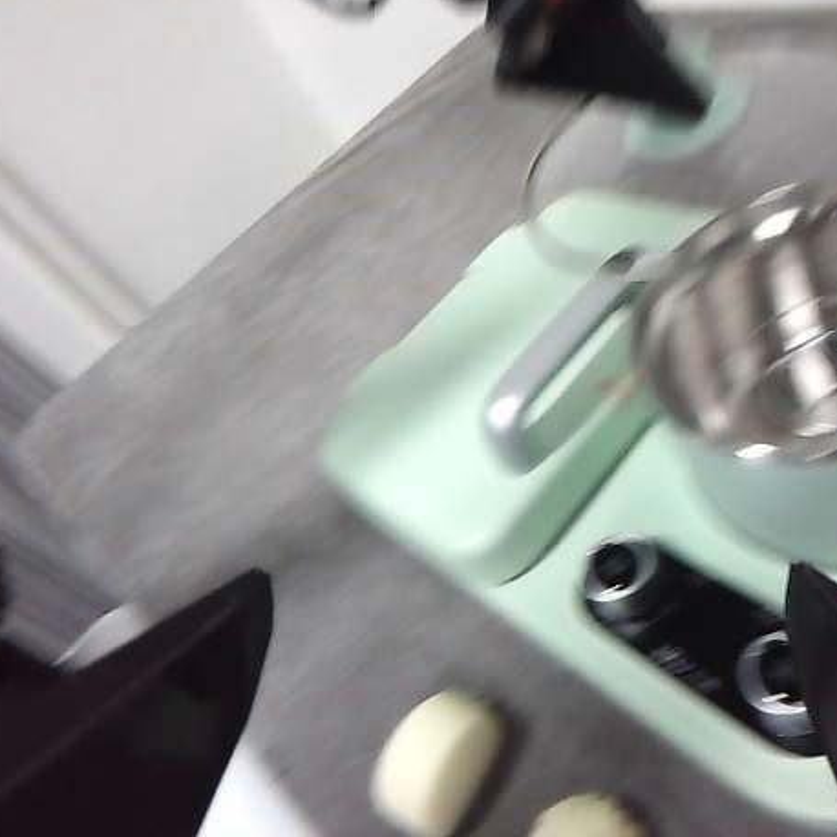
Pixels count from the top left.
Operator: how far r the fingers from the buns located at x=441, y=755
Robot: Looks like 11.7 inches.
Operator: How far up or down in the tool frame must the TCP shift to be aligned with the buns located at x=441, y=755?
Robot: Move 8.8 inches down.
